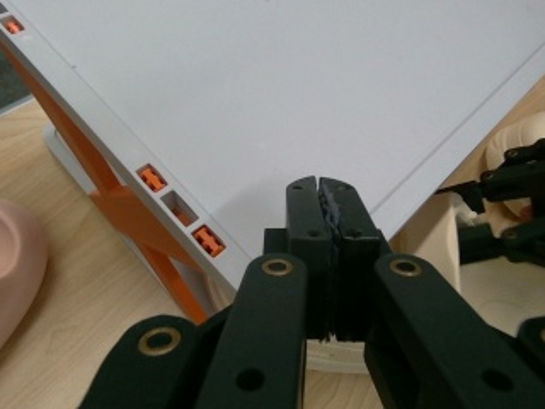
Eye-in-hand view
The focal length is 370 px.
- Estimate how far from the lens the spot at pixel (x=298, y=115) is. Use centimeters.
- The z-distance from the camera to the spot at pixel (x=298, y=115) is 12.9 centimetres.
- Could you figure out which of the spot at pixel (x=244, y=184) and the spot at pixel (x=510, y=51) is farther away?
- Of the two, the spot at pixel (x=244, y=184) and the spot at pixel (x=510, y=51), the farther is the spot at pixel (x=510, y=51).
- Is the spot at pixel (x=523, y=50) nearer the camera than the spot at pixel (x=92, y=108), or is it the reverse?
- In this photo, of the spot at pixel (x=523, y=50) and the spot at pixel (x=92, y=108), the one closer to the camera is the spot at pixel (x=92, y=108).
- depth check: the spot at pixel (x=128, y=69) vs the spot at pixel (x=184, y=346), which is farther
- Of the spot at pixel (x=128, y=69) and the spot at pixel (x=184, y=346), the one with the larger depth is the spot at pixel (x=128, y=69).
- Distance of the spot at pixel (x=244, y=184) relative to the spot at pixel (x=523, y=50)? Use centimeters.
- The spot at pixel (x=523, y=50) and the spot at pixel (x=244, y=184) sit about 16.0 centimetres from each other.
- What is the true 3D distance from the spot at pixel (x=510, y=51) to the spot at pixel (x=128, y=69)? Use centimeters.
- The Euclidean distance from the spot at pixel (x=510, y=51) to the spot at pixel (x=128, y=69) measures 17.0 centimetres.
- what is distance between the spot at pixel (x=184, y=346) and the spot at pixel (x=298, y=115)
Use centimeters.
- In the real scene, the spot at pixel (x=184, y=346) and the spot at pixel (x=298, y=115) are separated by 9.3 centimetres, point to point.
